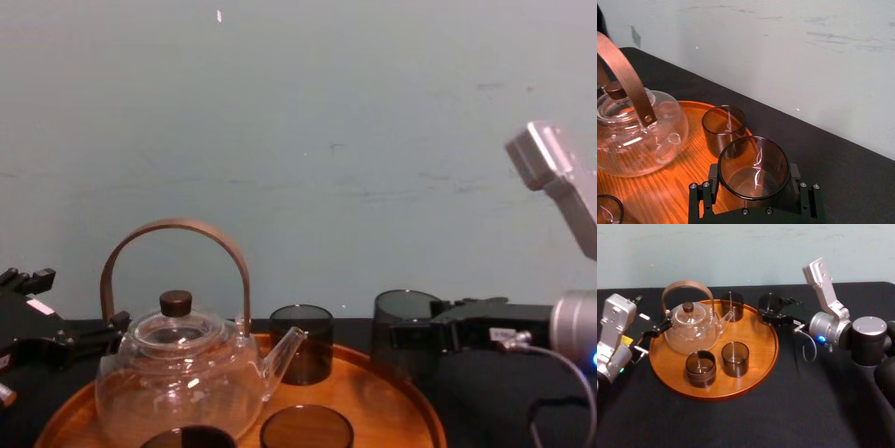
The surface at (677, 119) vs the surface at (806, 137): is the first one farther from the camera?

no

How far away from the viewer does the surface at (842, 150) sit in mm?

about 317 millimetres

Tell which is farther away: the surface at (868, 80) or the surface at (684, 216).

the surface at (868, 80)

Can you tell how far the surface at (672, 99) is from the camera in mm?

about 306 millimetres

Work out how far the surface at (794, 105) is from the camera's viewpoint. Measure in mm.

about 390 millimetres

